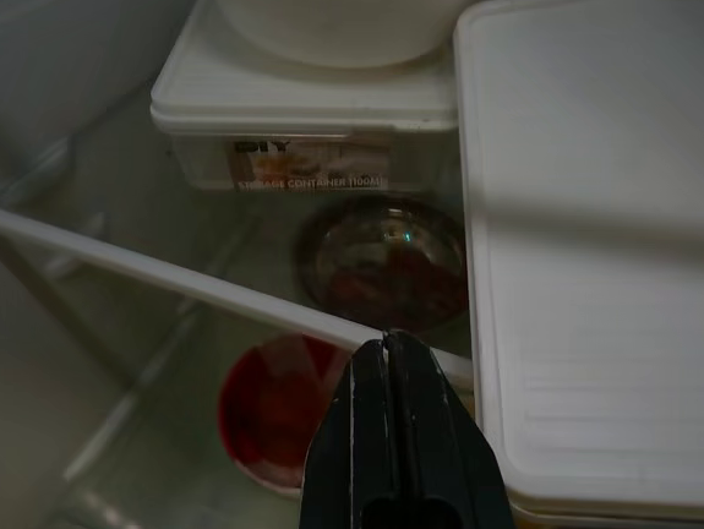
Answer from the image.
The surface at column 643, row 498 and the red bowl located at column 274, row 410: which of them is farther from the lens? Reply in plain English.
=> The red bowl located at column 274, row 410 is the farther one.
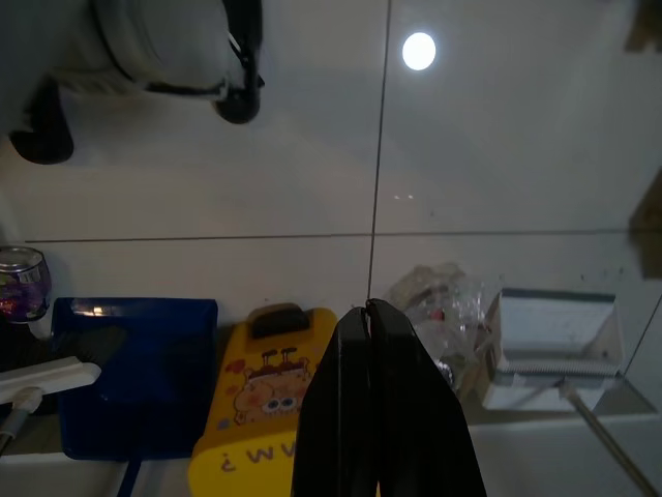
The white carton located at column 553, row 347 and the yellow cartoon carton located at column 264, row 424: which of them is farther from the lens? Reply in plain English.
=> The white carton is the farther one.
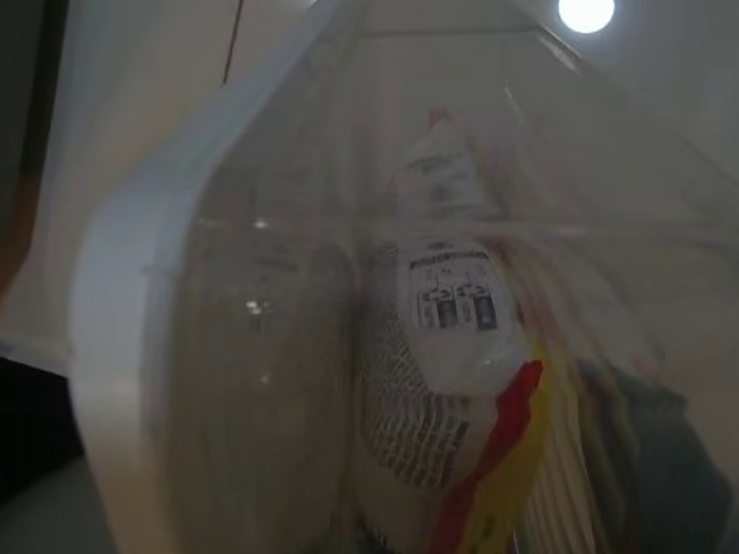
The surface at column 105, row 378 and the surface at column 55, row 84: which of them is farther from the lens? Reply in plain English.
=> The surface at column 55, row 84 is the farther one.
